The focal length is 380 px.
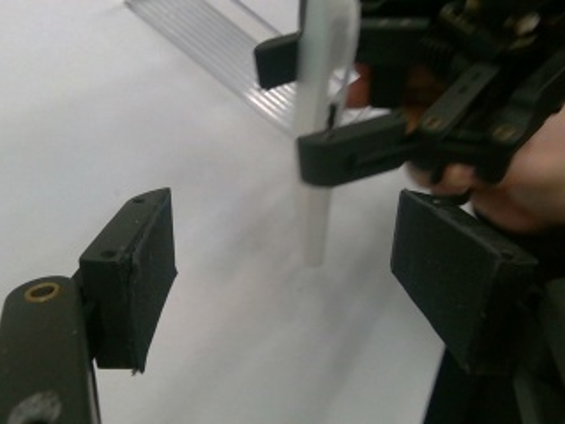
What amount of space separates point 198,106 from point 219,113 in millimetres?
19

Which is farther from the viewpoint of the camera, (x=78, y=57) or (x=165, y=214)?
(x=78, y=57)

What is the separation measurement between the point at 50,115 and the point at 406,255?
258 mm

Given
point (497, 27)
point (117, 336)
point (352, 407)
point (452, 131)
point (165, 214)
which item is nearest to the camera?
point (117, 336)

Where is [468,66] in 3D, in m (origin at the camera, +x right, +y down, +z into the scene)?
(0.081, -0.064, 0.176)

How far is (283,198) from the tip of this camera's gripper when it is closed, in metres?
0.20

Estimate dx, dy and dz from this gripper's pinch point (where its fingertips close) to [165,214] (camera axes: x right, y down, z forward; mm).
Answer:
(-29, -1, -17)

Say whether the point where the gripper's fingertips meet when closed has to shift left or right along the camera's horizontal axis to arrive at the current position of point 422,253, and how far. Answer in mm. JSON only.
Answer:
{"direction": "right", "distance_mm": 35}

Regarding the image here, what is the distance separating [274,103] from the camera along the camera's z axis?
14.55 inches

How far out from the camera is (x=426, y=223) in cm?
9.6

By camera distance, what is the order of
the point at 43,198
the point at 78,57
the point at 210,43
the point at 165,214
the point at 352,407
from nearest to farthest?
1. the point at 165,214
2. the point at 43,198
3. the point at 352,407
4. the point at 78,57
5. the point at 210,43

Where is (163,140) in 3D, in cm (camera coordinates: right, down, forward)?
(-9.2, -5.5, 28.6)

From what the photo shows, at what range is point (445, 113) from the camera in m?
0.15

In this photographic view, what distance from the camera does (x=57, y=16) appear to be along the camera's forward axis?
0.30 m

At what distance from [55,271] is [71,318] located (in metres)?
0.17

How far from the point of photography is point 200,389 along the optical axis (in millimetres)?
206

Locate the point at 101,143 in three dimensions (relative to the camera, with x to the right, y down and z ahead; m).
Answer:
(-0.128, -0.048, 0.259)

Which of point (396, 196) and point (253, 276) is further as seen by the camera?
point (396, 196)

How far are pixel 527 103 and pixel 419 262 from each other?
0.325 ft

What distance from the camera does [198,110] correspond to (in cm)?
32.0

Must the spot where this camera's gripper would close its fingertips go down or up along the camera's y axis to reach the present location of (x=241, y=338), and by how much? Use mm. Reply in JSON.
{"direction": "down", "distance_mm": 75}

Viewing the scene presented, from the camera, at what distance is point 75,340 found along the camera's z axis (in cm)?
5.4

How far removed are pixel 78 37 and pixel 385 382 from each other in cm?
35.5

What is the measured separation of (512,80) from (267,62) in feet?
0.37

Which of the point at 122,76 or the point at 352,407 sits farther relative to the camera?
the point at 122,76

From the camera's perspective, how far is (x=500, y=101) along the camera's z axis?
0.16 meters

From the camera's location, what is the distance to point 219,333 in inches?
8.96
